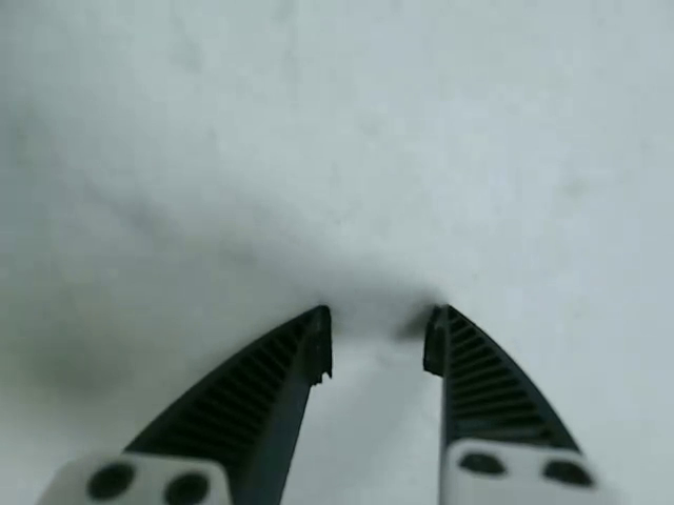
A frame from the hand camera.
The surface at (471,470) is less than 100 mm from camera, true? True or false?
true
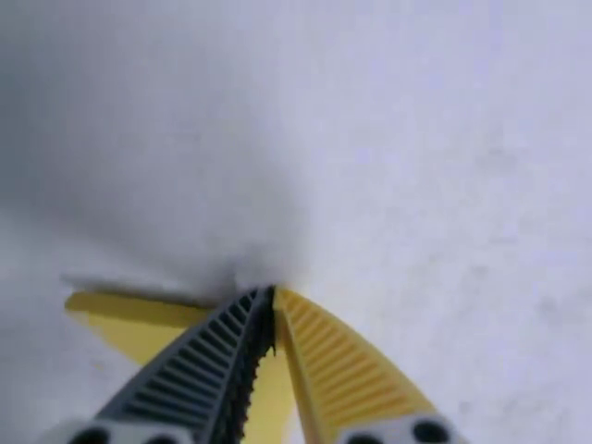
The surface at (469,193) is less than 200 mm from camera, true? True or false?
true
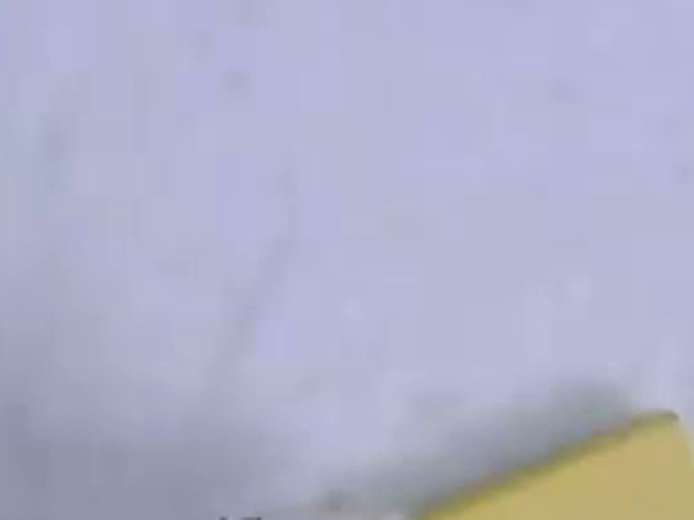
The surface at (534,274) is less than 300 mm from camera, true? True or false?
true
